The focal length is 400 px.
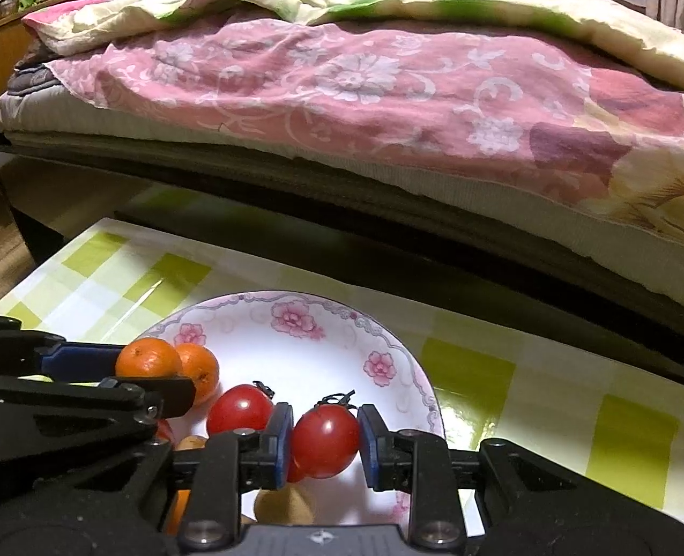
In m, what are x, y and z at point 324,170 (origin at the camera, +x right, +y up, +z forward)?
(-0.011, 0.068, 0.248)

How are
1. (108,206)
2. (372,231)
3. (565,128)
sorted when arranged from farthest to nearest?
(108,206)
(372,231)
(565,128)

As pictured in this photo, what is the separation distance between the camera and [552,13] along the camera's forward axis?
0.161 metres

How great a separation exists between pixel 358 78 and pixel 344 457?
177 millimetres

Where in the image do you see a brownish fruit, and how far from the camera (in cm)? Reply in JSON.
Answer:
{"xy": [283, 506], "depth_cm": 14.4}

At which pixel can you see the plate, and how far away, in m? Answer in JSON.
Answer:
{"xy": [291, 318], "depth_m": 0.229}

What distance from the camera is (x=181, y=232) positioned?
0.341 meters

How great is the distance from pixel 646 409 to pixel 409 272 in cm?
16.9

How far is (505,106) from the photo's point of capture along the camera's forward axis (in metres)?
0.160

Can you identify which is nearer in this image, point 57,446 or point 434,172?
point 57,446

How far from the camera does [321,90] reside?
0.630 ft

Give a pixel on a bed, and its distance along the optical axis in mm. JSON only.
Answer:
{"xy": [372, 82], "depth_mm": 186}

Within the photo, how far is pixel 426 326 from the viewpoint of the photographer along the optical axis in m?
0.235

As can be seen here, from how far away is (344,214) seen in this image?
0.253 metres

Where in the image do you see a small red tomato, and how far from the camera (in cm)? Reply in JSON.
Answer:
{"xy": [325, 439], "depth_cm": 12.4}

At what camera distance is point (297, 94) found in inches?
7.56

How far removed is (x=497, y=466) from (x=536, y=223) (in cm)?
14.5

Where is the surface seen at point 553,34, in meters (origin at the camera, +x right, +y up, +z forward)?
(0.119, 0.140, 0.170)

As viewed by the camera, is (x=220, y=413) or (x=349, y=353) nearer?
(x=220, y=413)

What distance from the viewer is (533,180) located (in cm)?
15.6

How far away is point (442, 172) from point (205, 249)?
213 millimetres
